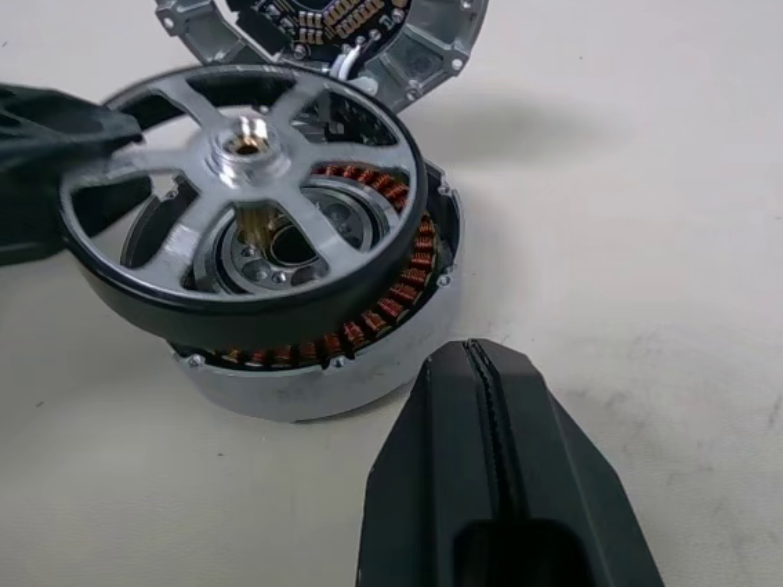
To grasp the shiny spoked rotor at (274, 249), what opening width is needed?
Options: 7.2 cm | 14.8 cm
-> 7.2 cm
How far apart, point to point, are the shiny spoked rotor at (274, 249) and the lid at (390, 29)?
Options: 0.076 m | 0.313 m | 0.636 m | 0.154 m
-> 0.076 m
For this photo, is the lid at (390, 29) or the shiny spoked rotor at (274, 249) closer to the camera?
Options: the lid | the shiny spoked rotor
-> the shiny spoked rotor
